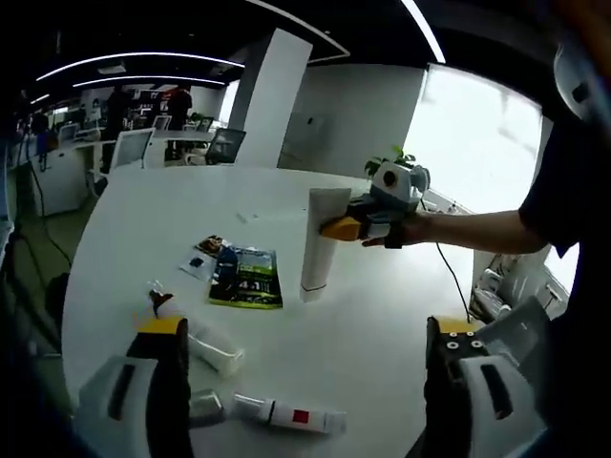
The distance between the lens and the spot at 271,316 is 0.28 meters.
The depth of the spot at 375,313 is 0.34 meters.
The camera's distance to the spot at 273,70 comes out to 2.14 meters.
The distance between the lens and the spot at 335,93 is 2.79 meters.
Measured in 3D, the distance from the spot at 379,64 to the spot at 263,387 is 3.55 meters.
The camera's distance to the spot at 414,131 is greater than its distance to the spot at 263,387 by 1.98 meters.
